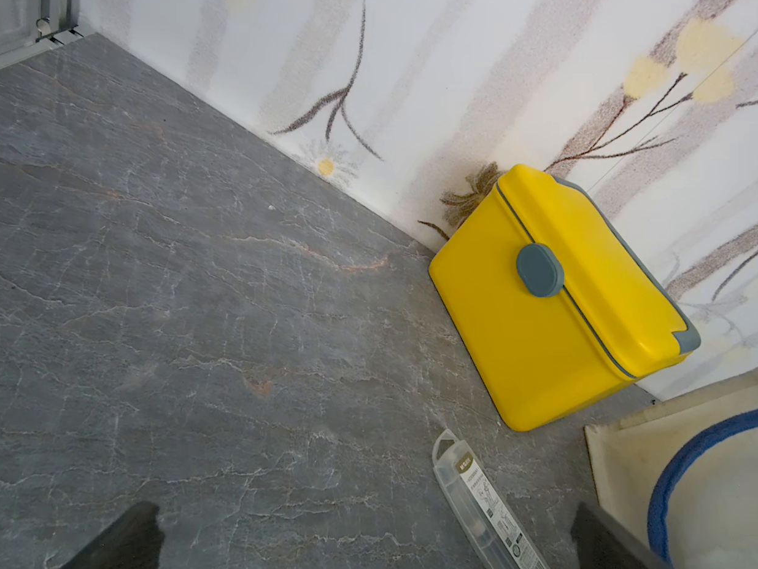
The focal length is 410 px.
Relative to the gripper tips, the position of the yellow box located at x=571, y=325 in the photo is higher.
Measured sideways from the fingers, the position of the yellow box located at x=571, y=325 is 7 inches right.
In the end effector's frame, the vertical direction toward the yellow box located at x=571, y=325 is down.
